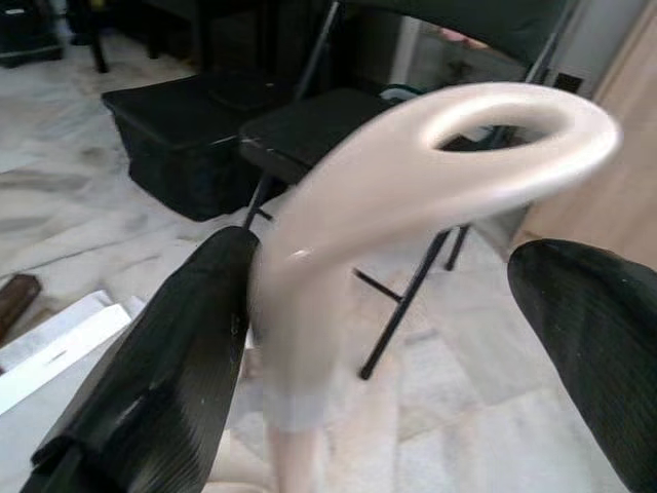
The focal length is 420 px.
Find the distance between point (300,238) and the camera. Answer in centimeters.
7.2 centimeters
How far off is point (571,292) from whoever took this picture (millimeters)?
76 millimeters
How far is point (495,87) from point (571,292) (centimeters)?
4.0 centimeters
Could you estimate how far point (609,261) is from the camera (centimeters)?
7.4 centimeters
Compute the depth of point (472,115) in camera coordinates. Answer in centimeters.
7.5 centimeters
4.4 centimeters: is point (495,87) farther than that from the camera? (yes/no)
Yes
